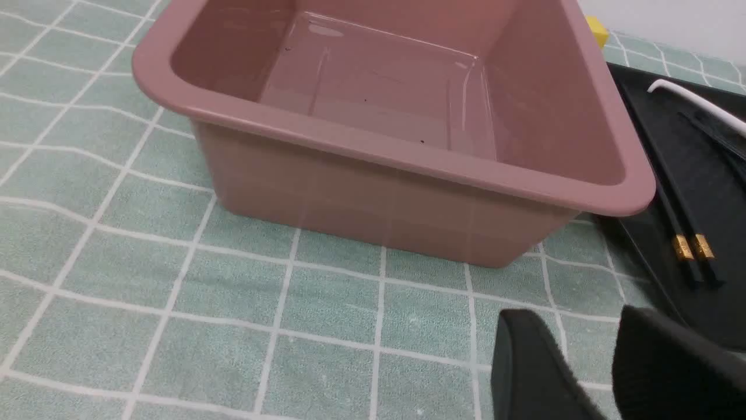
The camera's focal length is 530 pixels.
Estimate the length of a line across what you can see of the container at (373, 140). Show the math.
Physical size ≈ 20.3 cm
Edges: (195, 133), (636, 133)
Size in pixels = 636 − 195 = 441 px
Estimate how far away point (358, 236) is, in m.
0.276
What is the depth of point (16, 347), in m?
0.203
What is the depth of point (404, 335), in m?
0.249
